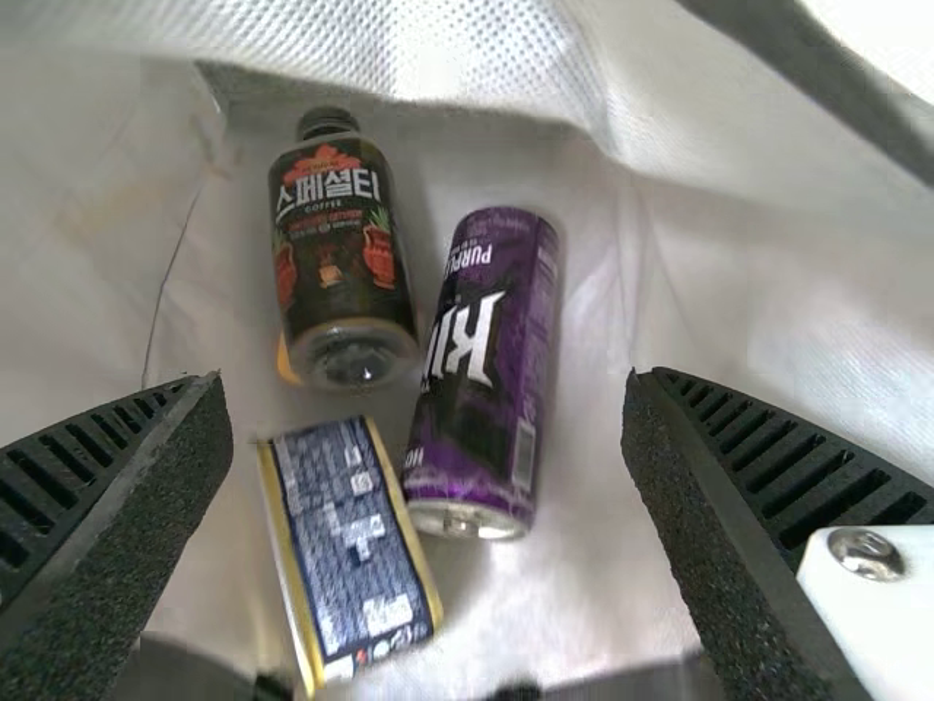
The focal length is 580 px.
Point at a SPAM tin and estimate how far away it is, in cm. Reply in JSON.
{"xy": [349, 539], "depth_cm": 20.9}
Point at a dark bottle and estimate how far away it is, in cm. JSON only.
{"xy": [343, 250], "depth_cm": 26.3}
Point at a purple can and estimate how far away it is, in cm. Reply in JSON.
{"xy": [488, 374], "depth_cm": 23.8}
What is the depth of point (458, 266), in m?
0.273
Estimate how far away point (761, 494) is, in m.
0.076
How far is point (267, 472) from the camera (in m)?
0.217
